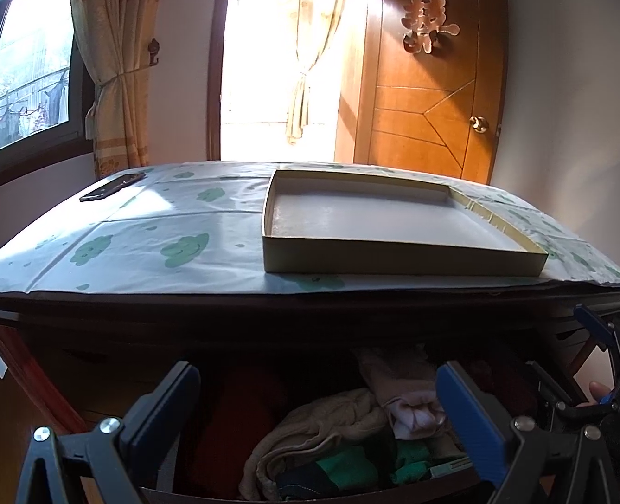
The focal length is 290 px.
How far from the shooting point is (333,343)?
0.205 metres

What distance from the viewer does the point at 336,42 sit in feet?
8.050

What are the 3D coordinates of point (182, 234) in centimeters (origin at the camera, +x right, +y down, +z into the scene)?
(-13.1, -2.0, 27.1)

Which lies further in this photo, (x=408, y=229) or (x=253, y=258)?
(x=408, y=229)

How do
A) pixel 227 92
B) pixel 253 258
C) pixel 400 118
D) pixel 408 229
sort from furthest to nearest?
pixel 227 92
pixel 400 118
pixel 408 229
pixel 253 258

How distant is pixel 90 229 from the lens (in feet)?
0.935

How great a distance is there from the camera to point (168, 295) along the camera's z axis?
18.1 centimetres

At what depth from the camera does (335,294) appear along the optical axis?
19.4cm

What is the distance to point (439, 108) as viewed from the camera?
38.53 inches

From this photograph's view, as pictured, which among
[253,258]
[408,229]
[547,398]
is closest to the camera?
[547,398]

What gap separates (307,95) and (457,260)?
2963 mm

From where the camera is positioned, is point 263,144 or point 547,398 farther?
point 263,144

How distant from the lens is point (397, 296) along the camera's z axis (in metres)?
0.199

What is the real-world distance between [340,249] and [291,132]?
113.58 inches

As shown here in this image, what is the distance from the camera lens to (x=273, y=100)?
8.549 ft

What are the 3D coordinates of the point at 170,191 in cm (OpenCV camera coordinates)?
(-22.1, -10.1, 41.0)

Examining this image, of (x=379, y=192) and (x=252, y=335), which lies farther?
(x=379, y=192)

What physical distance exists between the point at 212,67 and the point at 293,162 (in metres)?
0.738

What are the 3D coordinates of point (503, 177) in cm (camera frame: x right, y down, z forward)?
(74.0, -31.1, 88.8)

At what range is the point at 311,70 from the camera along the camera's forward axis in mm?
2576

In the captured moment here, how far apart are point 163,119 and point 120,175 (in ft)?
1.776

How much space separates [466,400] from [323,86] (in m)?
3.224

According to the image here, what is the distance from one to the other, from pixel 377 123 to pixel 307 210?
115.9 centimetres
